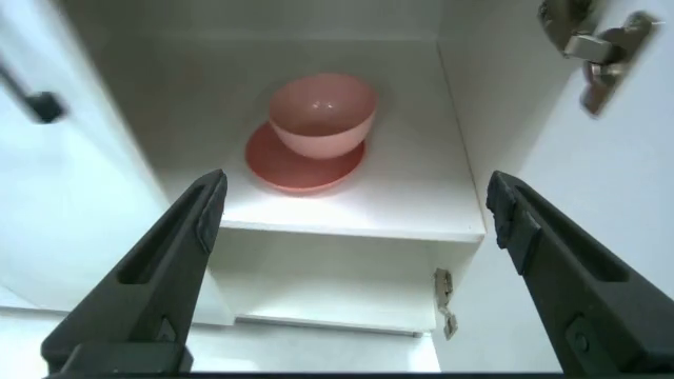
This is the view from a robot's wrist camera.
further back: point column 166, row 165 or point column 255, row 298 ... Point column 255, row 298.
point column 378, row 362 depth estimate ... 0.670 m.
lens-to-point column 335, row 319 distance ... 0.609 m.
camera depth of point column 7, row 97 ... 0.274 m.
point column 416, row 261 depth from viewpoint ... 0.656 m.
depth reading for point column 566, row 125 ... 0.263 m.
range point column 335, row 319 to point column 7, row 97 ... 0.523 m.
